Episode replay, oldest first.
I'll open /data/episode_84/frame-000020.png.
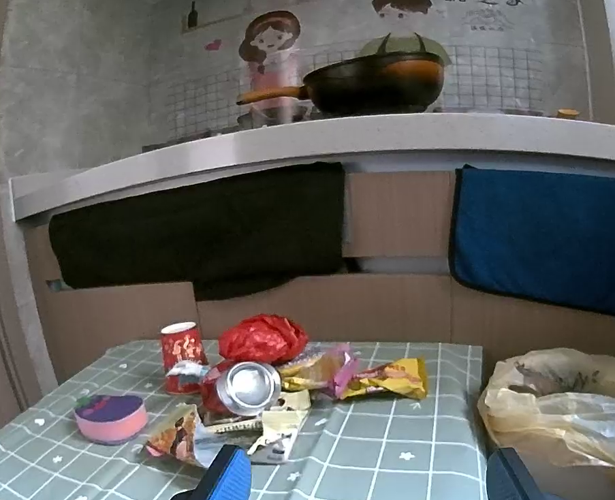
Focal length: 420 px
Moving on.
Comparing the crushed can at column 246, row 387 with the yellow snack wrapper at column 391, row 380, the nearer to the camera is the crushed can.
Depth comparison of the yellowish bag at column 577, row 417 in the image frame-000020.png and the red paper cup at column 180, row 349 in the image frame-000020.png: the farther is the red paper cup.
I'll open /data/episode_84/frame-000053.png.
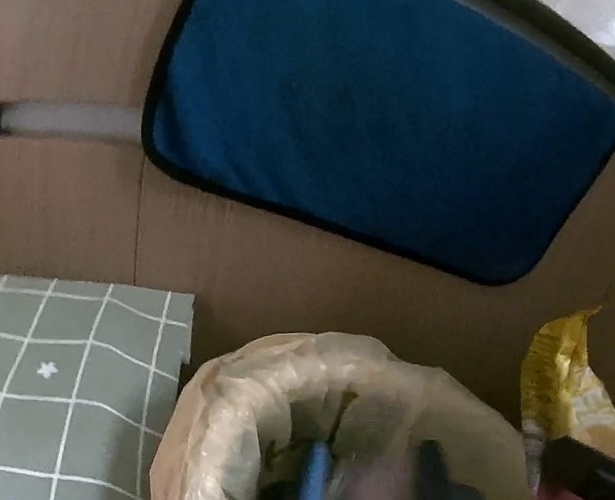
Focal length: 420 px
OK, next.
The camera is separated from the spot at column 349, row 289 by 0.350 m.
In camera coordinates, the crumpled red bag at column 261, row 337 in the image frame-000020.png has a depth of 0.484 m.
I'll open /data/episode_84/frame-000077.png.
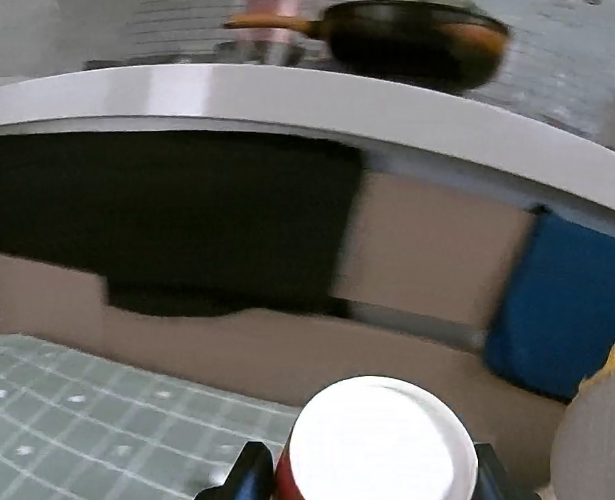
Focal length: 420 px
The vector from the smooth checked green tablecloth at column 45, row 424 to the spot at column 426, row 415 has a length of 0.405 m.
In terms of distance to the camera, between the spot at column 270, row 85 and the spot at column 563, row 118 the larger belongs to the spot at column 563, row 118.
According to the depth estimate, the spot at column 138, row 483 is 0.301 m from the camera.
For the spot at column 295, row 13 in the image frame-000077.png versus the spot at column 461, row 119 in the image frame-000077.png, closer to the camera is the spot at column 461, row 119 in the image frame-000077.png.
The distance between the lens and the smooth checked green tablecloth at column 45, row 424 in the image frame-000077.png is 0.342 m.
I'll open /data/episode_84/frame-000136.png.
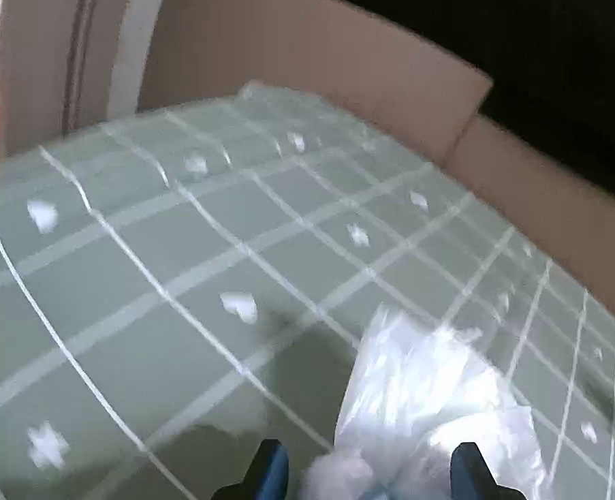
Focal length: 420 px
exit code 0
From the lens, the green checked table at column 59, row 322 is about 0.134 m away.
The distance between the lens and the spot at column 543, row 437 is 0.171 m.
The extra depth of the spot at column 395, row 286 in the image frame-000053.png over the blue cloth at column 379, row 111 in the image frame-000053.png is 0.083 m.
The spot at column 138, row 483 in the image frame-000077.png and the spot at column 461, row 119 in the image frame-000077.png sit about 0.412 m from each other.
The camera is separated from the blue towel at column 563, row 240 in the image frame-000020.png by 0.527 m.
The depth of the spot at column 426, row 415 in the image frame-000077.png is 0.104 m.
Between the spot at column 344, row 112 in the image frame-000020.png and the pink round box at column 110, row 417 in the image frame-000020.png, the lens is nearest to the pink round box at column 110, row 417 in the image frame-000020.png.
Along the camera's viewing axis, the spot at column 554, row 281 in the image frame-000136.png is 0.308 m out.
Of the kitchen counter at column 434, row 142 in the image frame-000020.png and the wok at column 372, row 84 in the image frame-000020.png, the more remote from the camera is the wok.
